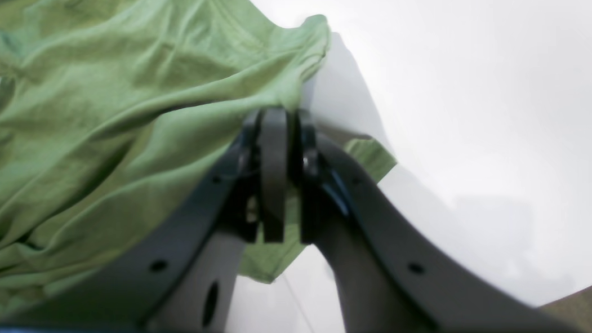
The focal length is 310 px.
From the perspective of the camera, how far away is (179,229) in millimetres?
67

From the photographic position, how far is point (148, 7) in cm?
27.1

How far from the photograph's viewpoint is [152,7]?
268mm

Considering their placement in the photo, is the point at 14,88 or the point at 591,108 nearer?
the point at 591,108

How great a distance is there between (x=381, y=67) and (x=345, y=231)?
0.208 m

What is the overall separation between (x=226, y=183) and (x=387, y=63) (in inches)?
8.33

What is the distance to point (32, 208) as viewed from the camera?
27.8 centimetres

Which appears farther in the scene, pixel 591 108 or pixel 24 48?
pixel 24 48

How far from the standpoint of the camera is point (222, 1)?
0.267m

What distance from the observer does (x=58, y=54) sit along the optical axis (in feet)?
0.953

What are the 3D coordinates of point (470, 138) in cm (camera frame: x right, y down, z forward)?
(13.4, -2.2, 24.1)

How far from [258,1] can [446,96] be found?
181 mm

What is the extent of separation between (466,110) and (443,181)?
58 millimetres

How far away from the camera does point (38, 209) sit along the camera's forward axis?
0.914 feet

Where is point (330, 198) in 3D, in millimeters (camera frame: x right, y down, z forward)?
(9, 9, 84)

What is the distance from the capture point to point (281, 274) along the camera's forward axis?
0.951ft

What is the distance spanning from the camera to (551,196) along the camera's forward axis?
0.761 feet

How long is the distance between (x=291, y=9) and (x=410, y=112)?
0.443 feet

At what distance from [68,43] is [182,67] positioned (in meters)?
0.130

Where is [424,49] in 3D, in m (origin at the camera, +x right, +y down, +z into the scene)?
(0.101, -0.092, 0.243)
